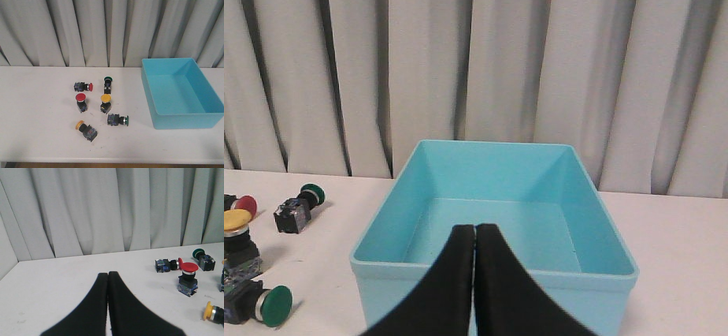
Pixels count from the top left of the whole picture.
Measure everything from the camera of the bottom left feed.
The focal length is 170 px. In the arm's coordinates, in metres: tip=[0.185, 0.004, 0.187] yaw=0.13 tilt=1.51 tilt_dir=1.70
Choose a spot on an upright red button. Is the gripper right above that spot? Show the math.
Upright red button: pixel (188, 277)
Going straight down, the gripper lands at: (111, 294)
Offset right in the picture ≈ 0.174 m
Offset up in the picture ≈ 0.232 m
Picture right, in the arm's axes = (cos(yaw), sin(yaw)) = (cos(0.13), sin(0.13)) = (0.992, 0.130)
Picture up, in the arm's axes = (-sin(yaw), cos(yaw)) = (-0.130, 0.992)
Move = offset right · picture right + offset up · picture up = 0.174 · (0.992, 0.130) + 0.232 · (-0.130, 0.992) = (0.142, 0.253) m
Target = tip + move = (0.185, 0.004) + (0.142, 0.253) = (0.327, 0.257) m
Length of the move = √(0.142² + 0.253²) = 0.290 m
Lined up (within 0.02 m)? 0.290 ≥ 0.02, so no
